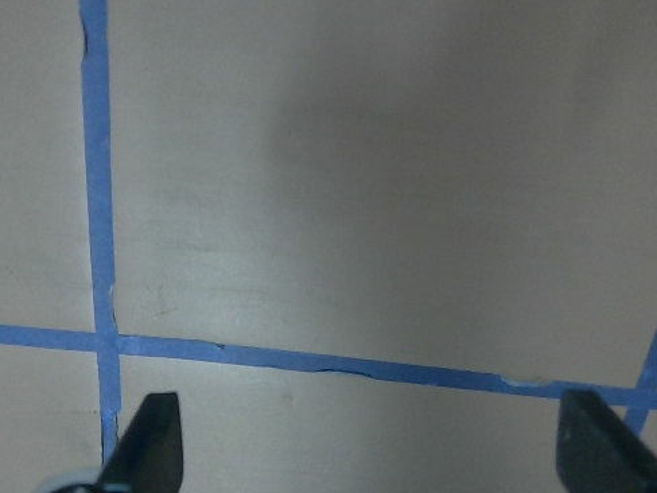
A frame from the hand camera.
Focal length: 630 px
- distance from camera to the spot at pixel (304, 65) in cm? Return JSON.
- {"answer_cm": 23.3}
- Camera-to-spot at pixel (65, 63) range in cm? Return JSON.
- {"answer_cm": 23.6}
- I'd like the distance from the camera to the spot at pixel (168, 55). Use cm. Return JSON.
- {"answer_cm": 23.4}
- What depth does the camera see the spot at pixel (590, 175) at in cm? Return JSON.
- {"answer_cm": 24.5}
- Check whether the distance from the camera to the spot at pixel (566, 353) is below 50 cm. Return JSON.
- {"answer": true}
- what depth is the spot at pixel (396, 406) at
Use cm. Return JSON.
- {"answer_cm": 28.7}
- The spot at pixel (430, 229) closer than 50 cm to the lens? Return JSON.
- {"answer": true}
